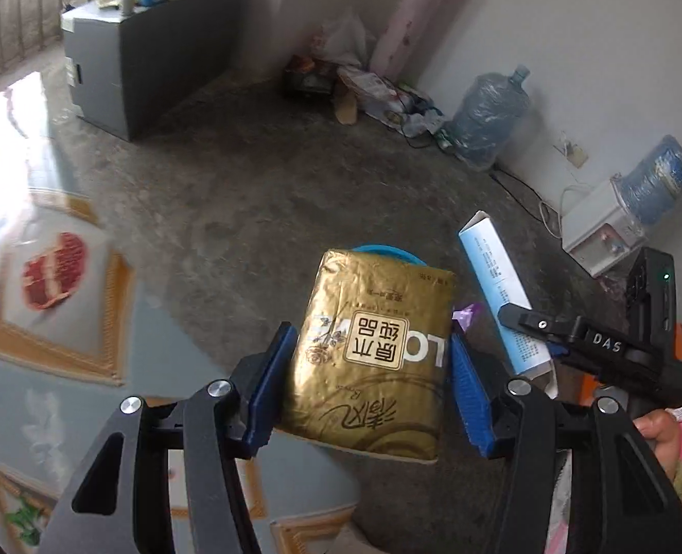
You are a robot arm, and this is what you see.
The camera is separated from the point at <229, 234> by 717 mm.
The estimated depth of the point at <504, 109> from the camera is 972 mm.
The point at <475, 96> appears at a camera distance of 1041 mm.
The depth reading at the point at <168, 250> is 651 mm.
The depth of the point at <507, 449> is 62 mm.
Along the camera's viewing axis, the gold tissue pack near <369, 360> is 100 mm out.
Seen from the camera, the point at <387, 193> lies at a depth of 941 mm.
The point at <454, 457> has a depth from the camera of 606 mm.
